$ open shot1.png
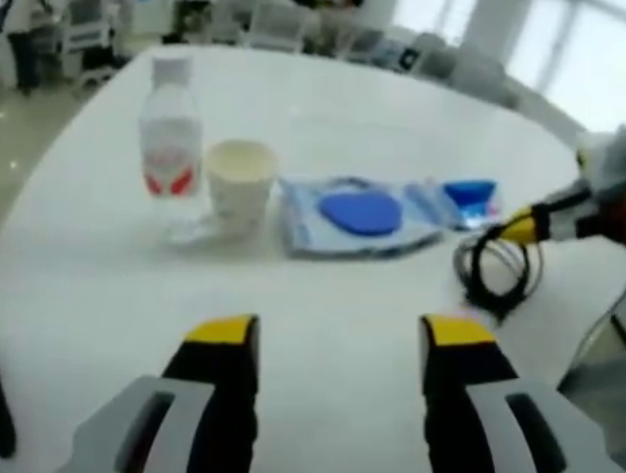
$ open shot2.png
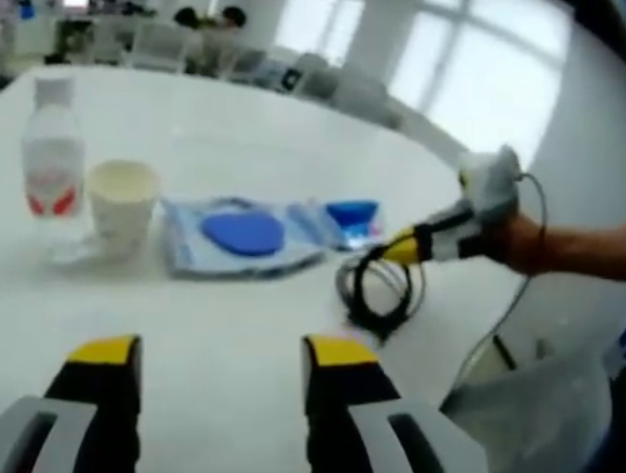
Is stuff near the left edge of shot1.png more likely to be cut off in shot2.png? yes
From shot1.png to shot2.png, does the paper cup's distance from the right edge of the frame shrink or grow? grow
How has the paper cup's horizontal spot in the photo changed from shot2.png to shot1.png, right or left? right
